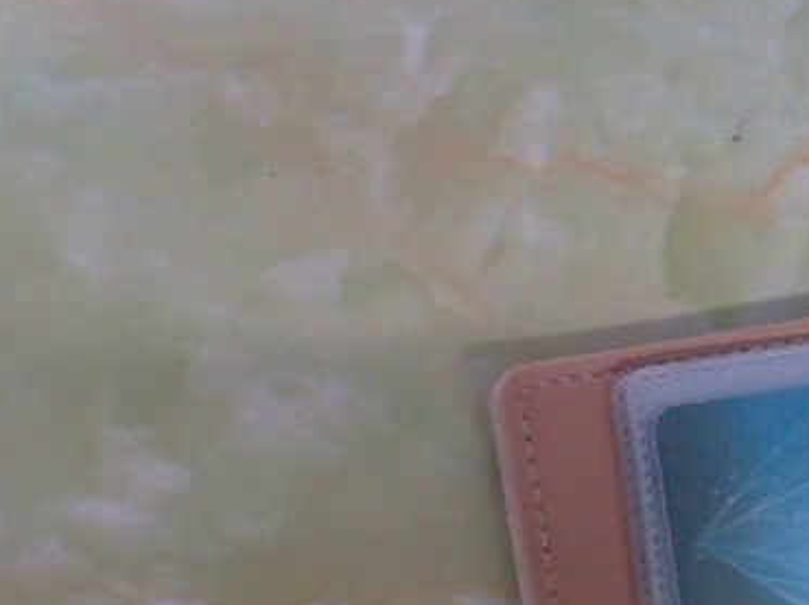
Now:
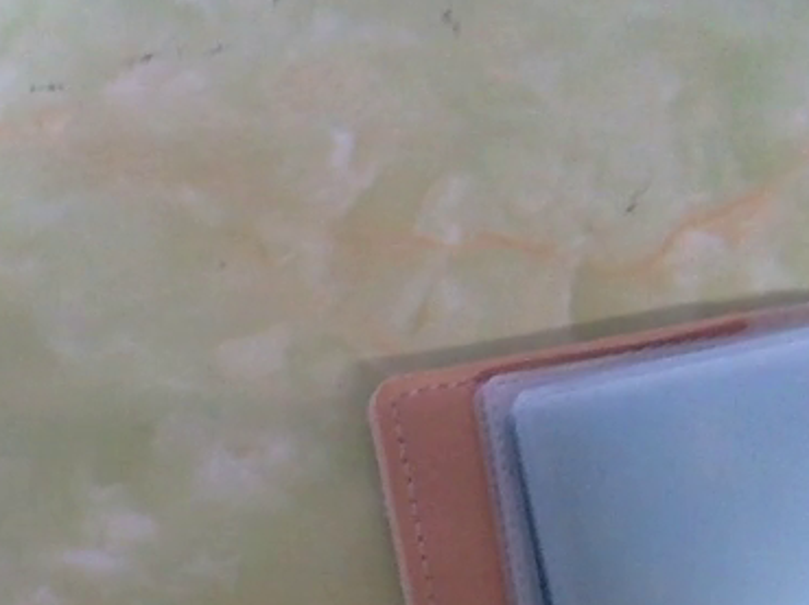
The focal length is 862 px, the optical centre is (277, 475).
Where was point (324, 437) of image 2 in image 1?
[383, 382]
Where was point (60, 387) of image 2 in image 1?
[76, 308]
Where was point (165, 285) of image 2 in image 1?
[204, 193]
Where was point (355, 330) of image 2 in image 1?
[423, 260]
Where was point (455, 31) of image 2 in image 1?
out of view
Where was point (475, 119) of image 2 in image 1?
[569, 20]
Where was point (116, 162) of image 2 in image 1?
[150, 42]
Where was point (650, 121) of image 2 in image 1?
[764, 37]
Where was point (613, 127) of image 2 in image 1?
[722, 42]
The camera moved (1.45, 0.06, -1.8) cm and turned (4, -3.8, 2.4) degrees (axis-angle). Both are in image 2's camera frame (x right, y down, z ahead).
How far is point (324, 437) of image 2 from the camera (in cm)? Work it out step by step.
Match in image 1: (383, 382)
Lens distortion: small
Without the rotation = (383, 382) rotated by (-4, 3.8, -2.4) degrees = (438, 436)
Shift in x = 438 - 324 = 114 px
Pixels from centre = 438 - 277 = 161 px
Depth = (focal length × move right - pixels from centre × move ahead) / shift = (862 × 1.45 - 161 × (-1.8)) / 114 = (1249.9 - (-289.8)) / 114 = 1539.7 / 114 = 13.5 cm
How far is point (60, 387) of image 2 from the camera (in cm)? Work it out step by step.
Match in image 1: (76, 308)
Lens distortion: small
Without the rotation = (76, 308) rotated by (-4, 3.8, -2.4) degrees = (132, 379)
Shift in x = 132 - 60 = 72 px
Pixels from centre = 132 - 277 = -145 px
Depth = (focal length × move right - pixels from centre × move ahead) / shift = (862 × 1.45 - (-145) × (-1.8)) / 72 = (1249.9 - 261) / 72 = 988.9 / 72 = 13.7 cm
